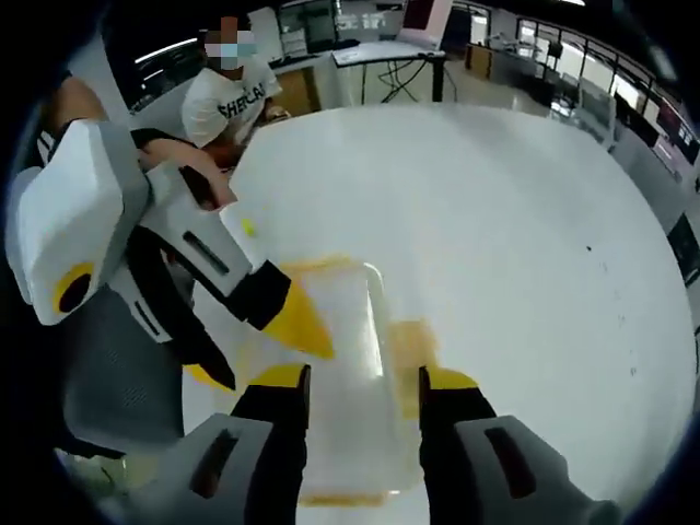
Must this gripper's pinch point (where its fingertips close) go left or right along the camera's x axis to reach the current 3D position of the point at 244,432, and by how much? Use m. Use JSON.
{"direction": "left", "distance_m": 0.045}

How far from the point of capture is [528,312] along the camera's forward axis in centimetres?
19.6

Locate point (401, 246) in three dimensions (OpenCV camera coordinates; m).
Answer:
(0.049, -0.023, 0.256)

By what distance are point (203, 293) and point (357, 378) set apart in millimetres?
225

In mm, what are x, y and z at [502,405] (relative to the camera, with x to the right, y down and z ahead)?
(135, 129, 156)

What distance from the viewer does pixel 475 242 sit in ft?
0.814

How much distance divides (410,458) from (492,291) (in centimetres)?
18.4

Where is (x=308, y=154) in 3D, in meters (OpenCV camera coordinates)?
(-0.089, -0.204, 0.381)

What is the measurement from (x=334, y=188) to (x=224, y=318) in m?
0.229

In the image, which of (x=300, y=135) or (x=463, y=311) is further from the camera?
(x=300, y=135)

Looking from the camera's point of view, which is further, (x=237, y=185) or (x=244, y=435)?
(x=237, y=185)

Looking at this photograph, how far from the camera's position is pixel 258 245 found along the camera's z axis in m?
0.285

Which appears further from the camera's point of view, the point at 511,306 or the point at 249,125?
the point at 249,125

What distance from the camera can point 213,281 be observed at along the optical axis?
8.8cm

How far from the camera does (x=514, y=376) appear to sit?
167 millimetres

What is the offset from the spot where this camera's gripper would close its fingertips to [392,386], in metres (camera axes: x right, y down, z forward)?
(0.019, 0.050, 0.056)

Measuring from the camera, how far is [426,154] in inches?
13.61

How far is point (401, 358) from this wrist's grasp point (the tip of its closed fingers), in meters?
0.079

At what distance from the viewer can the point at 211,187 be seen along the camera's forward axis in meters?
0.096

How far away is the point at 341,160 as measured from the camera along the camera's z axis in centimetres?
35.7

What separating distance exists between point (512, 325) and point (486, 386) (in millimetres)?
69

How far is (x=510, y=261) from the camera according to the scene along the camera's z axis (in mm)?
229

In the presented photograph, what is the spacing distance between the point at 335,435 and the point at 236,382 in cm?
11.6

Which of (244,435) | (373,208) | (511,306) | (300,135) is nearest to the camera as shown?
(244,435)

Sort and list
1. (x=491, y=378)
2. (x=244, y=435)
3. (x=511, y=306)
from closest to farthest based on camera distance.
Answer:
(x=244, y=435), (x=491, y=378), (x=511, y=306)

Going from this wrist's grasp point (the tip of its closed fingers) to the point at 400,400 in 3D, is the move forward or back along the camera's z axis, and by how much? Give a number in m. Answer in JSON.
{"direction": "forward", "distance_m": 0.049}

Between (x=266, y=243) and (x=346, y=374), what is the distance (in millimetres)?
191
